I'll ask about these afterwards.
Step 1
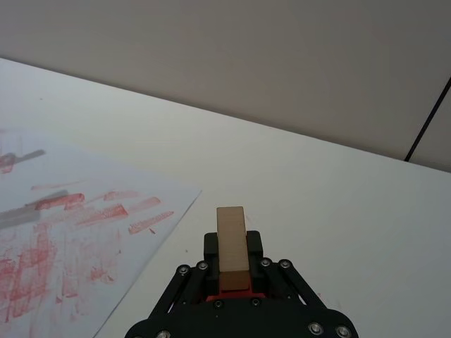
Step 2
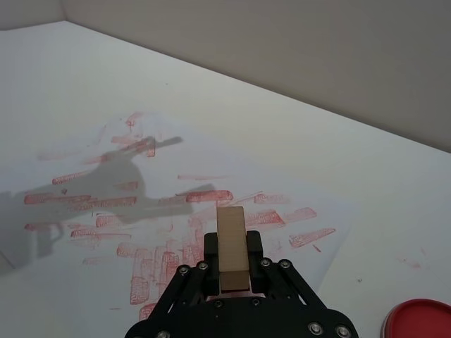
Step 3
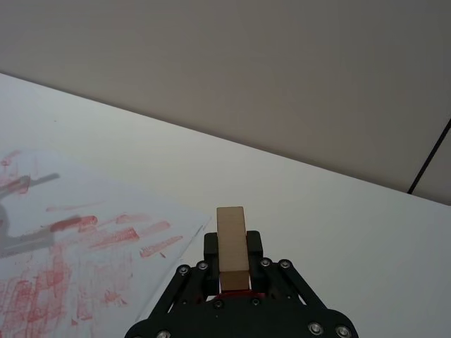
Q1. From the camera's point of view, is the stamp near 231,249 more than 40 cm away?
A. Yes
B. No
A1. B.

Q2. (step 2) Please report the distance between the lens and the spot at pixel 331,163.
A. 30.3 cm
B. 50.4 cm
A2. A.

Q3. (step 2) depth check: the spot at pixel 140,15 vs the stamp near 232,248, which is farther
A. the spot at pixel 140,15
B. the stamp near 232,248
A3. A.

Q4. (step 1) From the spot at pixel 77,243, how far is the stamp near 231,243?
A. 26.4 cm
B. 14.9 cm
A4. B.

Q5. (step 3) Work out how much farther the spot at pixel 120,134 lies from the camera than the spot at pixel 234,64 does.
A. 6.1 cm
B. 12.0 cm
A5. A.

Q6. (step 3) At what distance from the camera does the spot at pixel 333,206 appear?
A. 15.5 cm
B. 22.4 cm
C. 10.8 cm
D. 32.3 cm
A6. D.

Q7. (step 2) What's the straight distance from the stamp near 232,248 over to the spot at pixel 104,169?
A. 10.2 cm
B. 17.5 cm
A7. B.

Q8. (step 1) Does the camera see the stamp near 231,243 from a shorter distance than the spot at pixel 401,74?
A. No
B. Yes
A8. B.

